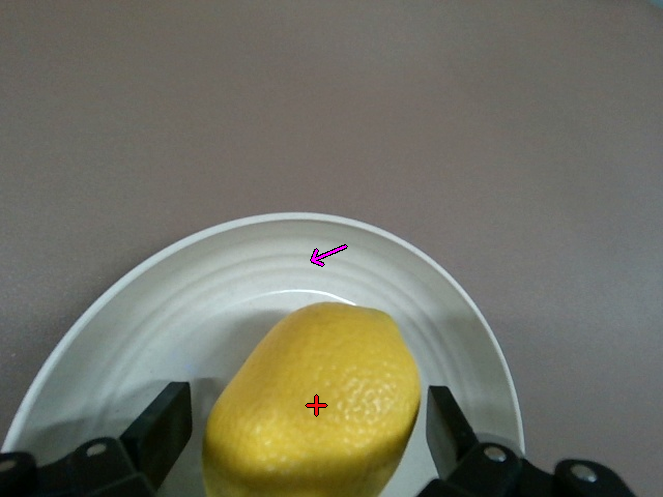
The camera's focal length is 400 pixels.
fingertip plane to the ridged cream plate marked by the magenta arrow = 0.5 inches
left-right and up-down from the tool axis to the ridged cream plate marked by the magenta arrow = 0.0 inches to the right, 2.3 inches up
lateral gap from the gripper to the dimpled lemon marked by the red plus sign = 0.2 inches to the right
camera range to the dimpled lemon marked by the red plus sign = 4.6 inches
